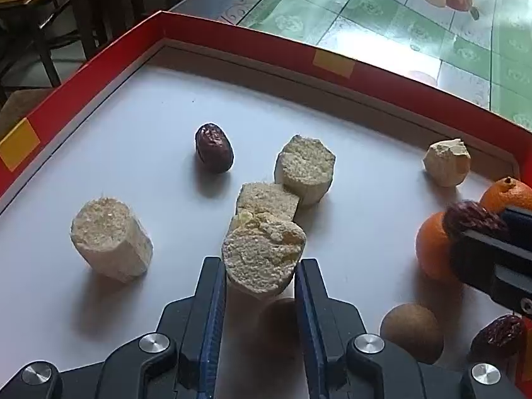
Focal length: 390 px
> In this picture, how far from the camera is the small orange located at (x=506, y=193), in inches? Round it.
6 inches.
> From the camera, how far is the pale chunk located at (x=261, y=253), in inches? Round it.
5 inches.
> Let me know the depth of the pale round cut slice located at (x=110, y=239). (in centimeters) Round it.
13 centimeters.
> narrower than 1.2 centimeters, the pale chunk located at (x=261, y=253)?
No.
